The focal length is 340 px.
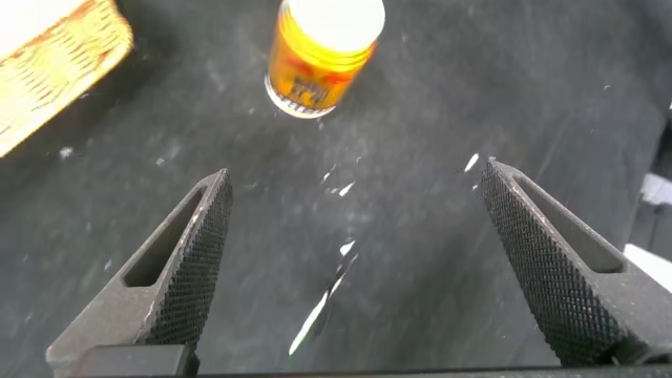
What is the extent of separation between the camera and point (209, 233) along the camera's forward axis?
9.9 cm

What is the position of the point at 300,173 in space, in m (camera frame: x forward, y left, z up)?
(0.266, 0.023, 0.011)

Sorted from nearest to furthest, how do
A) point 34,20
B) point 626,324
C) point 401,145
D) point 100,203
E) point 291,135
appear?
point 626,324 < point 34,20 < point 100,203 < point 291,135 < point 401,145

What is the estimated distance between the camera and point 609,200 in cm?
35.8

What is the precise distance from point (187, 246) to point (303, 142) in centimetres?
19.6

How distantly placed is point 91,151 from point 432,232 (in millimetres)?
262

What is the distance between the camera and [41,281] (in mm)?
201

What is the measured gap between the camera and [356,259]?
26.2 centimetres

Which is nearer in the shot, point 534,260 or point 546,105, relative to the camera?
point 534,260

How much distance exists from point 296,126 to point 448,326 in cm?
20.2

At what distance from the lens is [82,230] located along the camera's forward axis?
0.214 meters

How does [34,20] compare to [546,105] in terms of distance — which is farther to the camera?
[546,105]

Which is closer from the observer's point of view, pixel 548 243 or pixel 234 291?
pixel 548 243

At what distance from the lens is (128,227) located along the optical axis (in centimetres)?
22.2

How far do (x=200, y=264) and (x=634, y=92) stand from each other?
1.779ft

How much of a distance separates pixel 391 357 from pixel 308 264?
0.093m

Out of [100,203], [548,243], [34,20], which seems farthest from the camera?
[100,203]

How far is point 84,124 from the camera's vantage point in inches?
9.02

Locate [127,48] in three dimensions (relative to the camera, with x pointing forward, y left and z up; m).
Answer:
(0.247, 0.149, 0.102)

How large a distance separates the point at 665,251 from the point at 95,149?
0.635 meters

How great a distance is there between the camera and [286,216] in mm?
254

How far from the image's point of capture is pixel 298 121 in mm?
276

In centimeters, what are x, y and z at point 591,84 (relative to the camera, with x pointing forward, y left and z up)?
(39.6, -30.9, 12.2)
